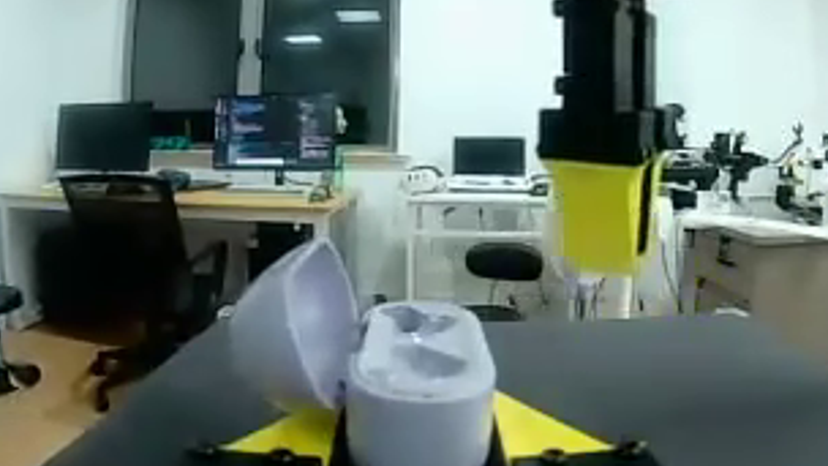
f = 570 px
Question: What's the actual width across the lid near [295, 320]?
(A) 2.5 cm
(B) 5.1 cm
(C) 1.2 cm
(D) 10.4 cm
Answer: (A) 2.5 cm

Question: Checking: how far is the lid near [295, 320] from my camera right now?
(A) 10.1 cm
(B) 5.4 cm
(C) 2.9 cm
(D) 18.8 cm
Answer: (A) 10.1 cm

